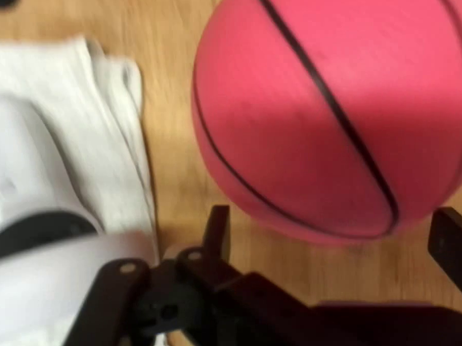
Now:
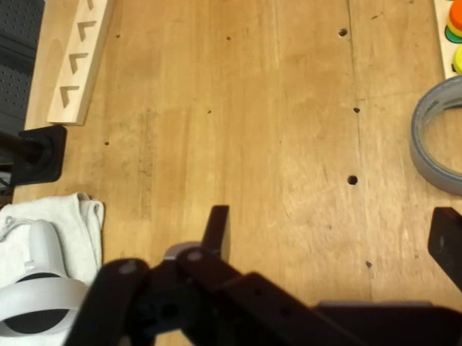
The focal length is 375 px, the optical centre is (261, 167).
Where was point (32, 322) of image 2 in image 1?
hidden
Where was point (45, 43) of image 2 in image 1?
out of view
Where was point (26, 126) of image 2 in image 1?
out of view
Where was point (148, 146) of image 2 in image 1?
out of view
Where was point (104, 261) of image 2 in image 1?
[154, 179]
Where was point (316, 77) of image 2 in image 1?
out of view
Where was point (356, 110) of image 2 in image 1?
out of view
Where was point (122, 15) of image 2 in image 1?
out of view
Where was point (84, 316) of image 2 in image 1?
on the gripper
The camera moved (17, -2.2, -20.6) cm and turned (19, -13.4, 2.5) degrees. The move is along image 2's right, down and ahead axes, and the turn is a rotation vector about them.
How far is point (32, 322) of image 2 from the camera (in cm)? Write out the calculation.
Match in image 1: hidden, so can't triangulate
Estimated depth ≈ 39.3 cm
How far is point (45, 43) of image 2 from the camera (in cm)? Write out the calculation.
Match in image 1: out of view, so can't triangulate
Estimated depth ≈ 56.3 cm
